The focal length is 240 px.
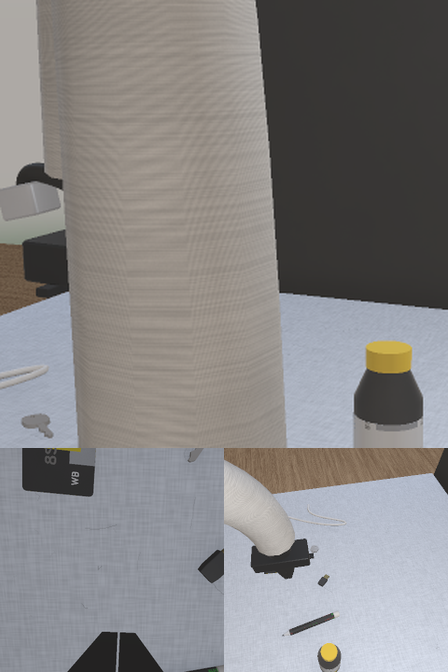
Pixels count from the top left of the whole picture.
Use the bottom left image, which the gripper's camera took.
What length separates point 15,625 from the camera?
21.0cm

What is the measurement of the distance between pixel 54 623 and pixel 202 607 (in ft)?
0.43

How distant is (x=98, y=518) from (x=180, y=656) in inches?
5.62

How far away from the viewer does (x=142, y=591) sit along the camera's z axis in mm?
200

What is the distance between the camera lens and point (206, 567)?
0.605 feet

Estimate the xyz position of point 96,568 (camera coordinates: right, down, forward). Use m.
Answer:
(-0.013, 0.008, 0.197)

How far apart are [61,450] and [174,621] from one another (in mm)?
165

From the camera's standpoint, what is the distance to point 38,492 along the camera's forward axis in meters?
0.19

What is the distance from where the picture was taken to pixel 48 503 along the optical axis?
0.19m

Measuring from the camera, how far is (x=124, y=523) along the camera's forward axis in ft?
0.62

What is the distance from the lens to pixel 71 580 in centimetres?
20.0

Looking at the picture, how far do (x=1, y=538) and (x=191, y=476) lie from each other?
0.517 ft

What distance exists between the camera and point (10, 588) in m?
0.20

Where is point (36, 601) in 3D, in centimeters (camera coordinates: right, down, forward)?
(-6.3, 3.5, 20.5)
